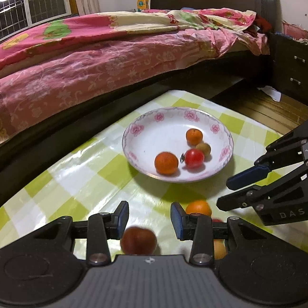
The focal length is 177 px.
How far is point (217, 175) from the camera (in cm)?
26.0
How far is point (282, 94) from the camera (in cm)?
103.7
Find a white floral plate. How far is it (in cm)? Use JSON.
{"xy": [148, 123], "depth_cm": 32.9}
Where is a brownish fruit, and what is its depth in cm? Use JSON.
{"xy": [204, 148], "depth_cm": 26.2}
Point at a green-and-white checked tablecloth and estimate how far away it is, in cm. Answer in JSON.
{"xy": [72, 180], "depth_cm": 27.0}
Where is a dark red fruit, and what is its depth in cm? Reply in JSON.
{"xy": [139, 240], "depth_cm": 16.9}
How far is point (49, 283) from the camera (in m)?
0.04
